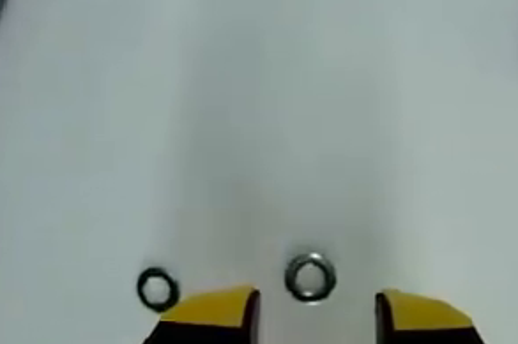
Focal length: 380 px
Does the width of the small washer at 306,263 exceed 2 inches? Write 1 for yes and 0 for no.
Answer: 0
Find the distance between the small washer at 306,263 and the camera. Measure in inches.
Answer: 5.3
